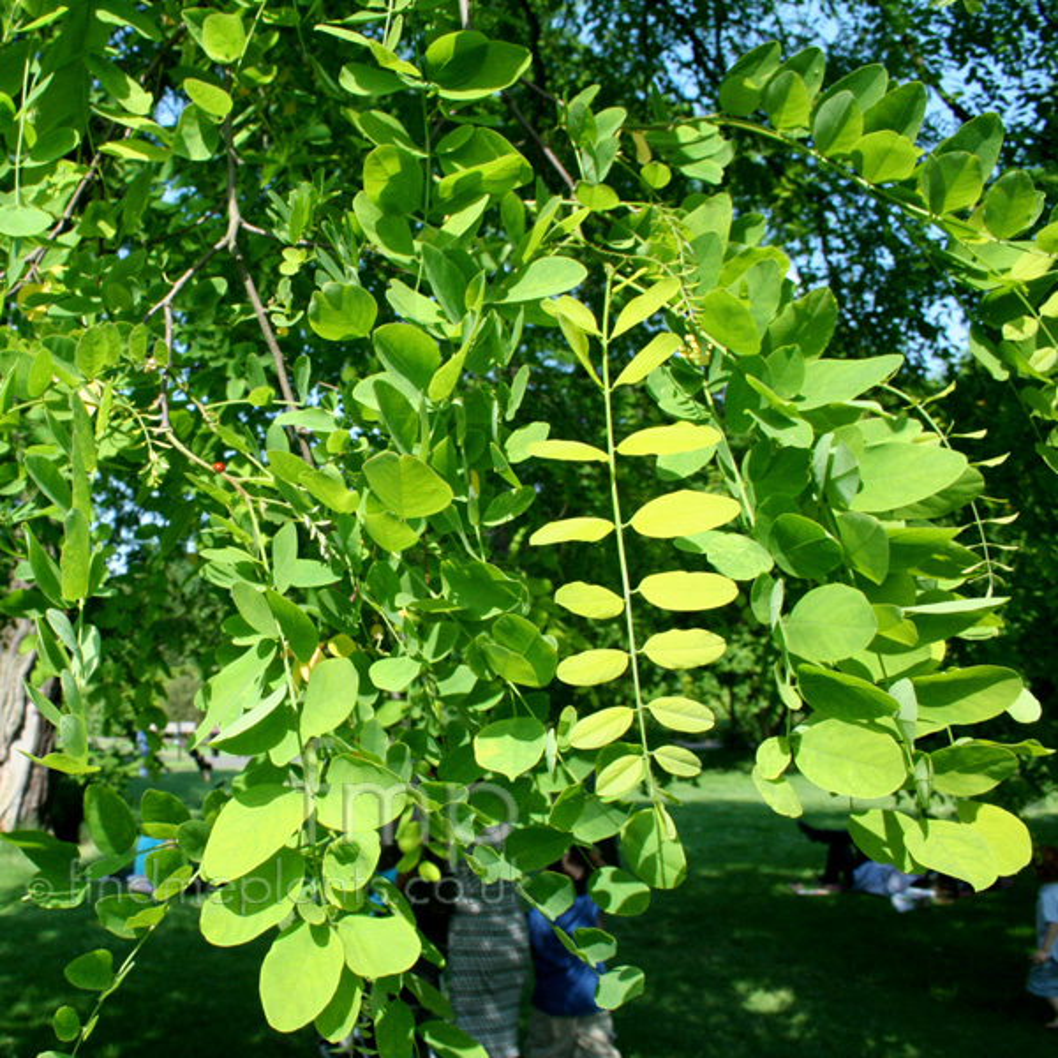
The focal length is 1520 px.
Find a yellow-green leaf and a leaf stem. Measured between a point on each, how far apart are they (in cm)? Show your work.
Yellow-green leaf: at (683, 514), depth ≈ 52.9 cm
Leaf stem: at (621, 549), depth ≈ 51.4 cm
Difference across the image ≈ 2.5 cm
Depth difference = 52.9 − 51.4 = 1.5 cm
Straight-line distance = √(difference across the image² + depth difference²) = √(2.5² + 1.5²) = 2.9 cm
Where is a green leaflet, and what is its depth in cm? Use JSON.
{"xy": [905, 475], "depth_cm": 51.7}
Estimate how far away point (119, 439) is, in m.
0.731
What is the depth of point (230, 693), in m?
0.554
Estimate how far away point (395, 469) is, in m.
0.503
